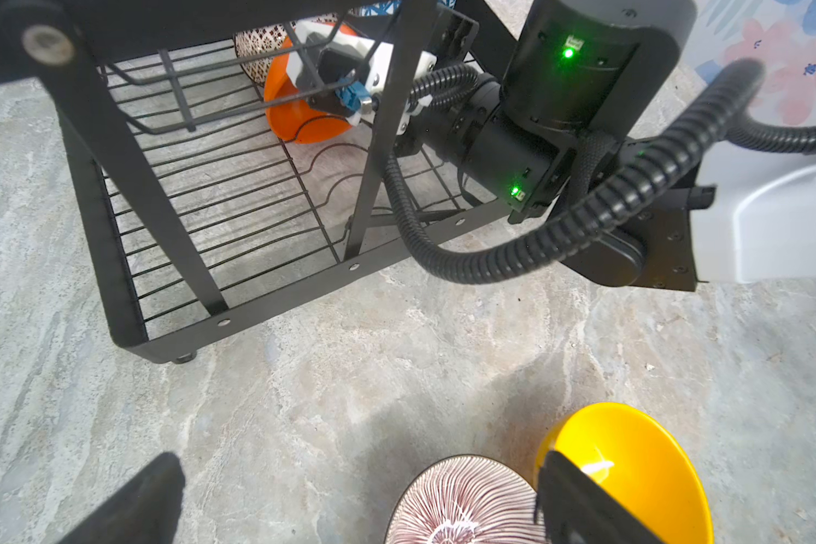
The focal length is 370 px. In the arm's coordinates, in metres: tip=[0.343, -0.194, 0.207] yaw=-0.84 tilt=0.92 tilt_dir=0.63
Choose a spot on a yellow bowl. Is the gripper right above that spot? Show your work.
Yellow bowl: pixel (611, 439)
Spot straight below the gripper: (323, 457)
Gap right in the image: about 0.212 m
Gap up in the image: about 0.009 m
Image right, in the arm's axes = (cos(yaw), sin(yaw)) = (cos(-0.84), sin(-0.84)) = (0.667, -0.745)
Image up, in the arm's axes = (-sin(yaw), cos(yaw)) = (0.745, 0.667)
Move = gap right * image right + gap up * image up = 0.212 * (0.667, -0.745) + 0.009 * (0.745, 0.667) = (0.148, -0.152) m
Target = tip + move = (0.343, -0.194) + (0.148, -0.152) = (0.491, -0.346) m
Length of the move = sqrt(0.148^2 + (-0.152)^2) = 0.212 m
Lined up (within 0.02 m)? 0.212 >= 0.02, so no
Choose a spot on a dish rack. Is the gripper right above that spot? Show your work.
Dish rack: pixel (233, 221)
Spot straight below the gripper: (323, 457)
Gap right in the image: about -0.086 m
Gap up in the image: about 0.177 m
Image right, in the arm's axes = (cos(yaw), sin(yaw)) = (cos(-0.84), sin(-0.84)) = (0.667, -0.745)
Image up, in the arm's axes = (-sin(yaw), cos(yaw)) = (0.745, 0.667)
Move = gap right * image right + gap up * image up = -0.086 * (0.667, -0.745) + 0.177 * (0.745, 0.667) = (0.075, 0.182) m
Target = tip + move = (0.343, -0.194) + (0.075, 0.182) = (0.418, -0.012) m
Length of the move = sqrt(0.075^2 + 0.182^2) = 0.197 m
Lined up (within 0.02 m)? 0.197 >= 0.02, so no
